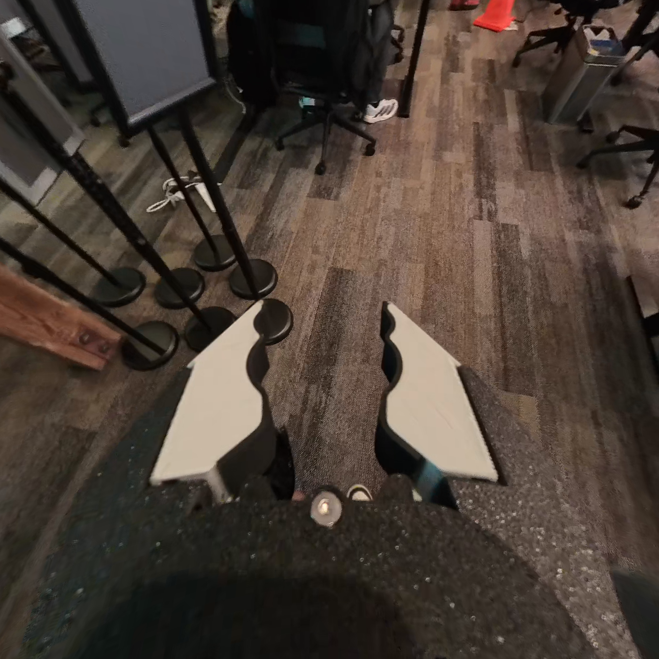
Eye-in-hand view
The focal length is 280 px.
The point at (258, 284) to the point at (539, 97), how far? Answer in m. 2.62 metres.
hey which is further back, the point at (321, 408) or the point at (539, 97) The point at (539, 97).
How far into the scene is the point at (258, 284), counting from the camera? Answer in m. 1.40 metres.
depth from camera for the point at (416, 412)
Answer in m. 0.08 metres.
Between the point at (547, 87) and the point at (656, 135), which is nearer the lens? The point at (656, 135).
